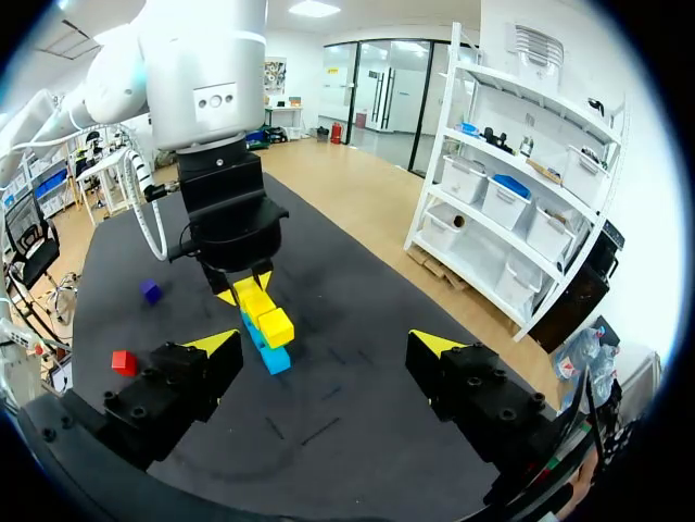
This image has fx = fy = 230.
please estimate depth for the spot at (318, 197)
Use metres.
approximately 2.241 metres
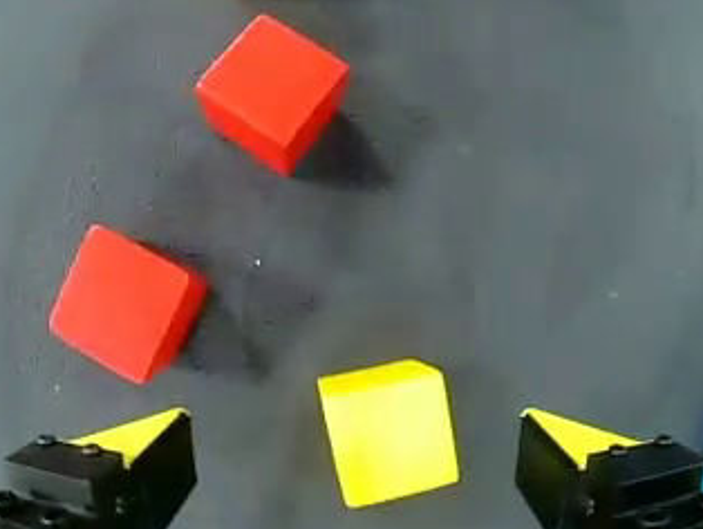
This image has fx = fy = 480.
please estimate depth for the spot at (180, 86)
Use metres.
approximately 0.139 metres
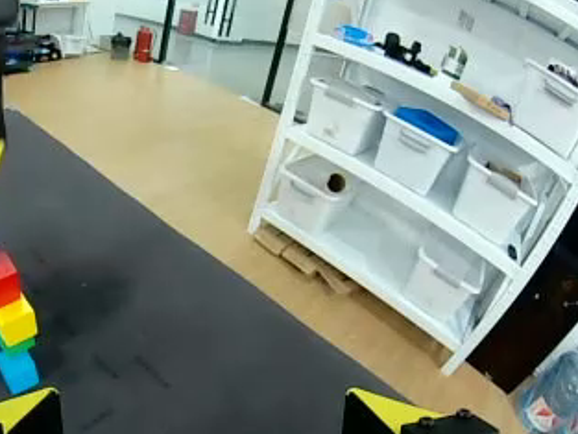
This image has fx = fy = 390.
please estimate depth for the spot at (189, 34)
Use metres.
approximately 3.754 metres
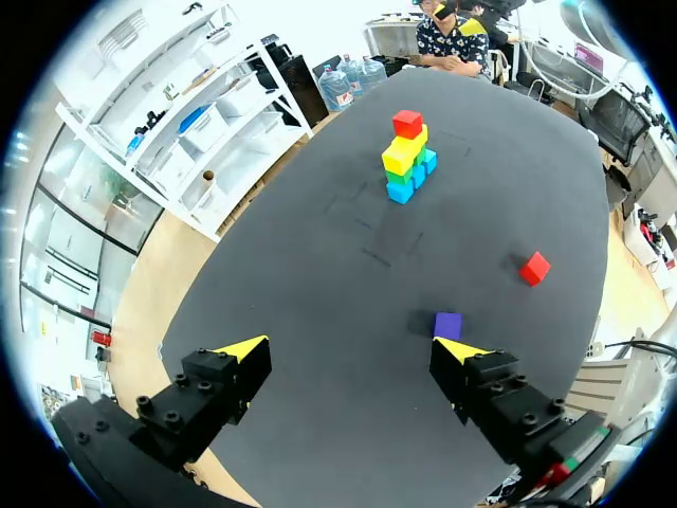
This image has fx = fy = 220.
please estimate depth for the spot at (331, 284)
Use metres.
approximately 0.318 metres
